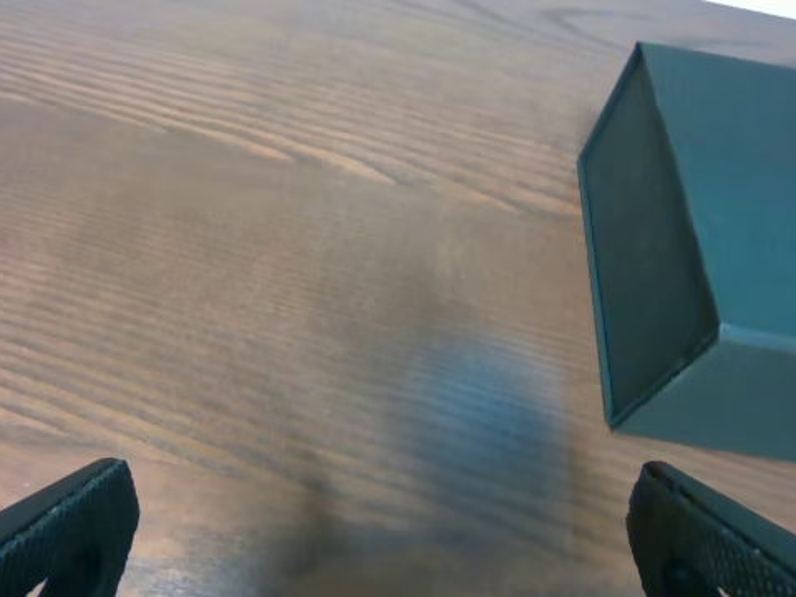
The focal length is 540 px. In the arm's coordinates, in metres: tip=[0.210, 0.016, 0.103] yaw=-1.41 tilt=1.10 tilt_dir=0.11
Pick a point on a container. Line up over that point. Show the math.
Container: at (740, 282)
Going straight down, the gripper lands at: (336, 591)
Gap right in the image ≈ 0.128 m
Gap up in the image ≈ 0.086 m
Image right, in the arm's axes = (cos(yaw), sin(yaw)) = (cos(-1.41), sin(-1.41)) = (0.160, -0.987)
Image up, in the arm's axes = (-sin(yaw), cos(yaw)) = (0.987, 0.160)
Move = gap right · image right + gap up · image up = 0.128 · (0.160, -0.987) + 0.086 · (0.987, 0.160) = (0.105, -0.113) m
Goal = tip + move = (0.210, 0.016) + (0.105, -0.113) = (0.315, -0.097) m
Length of the move = √(0.105² + (-0.113)²) = 0.154 m
Lined up already (within 0.02 m)? 0.154 ≥ 0.02, so no
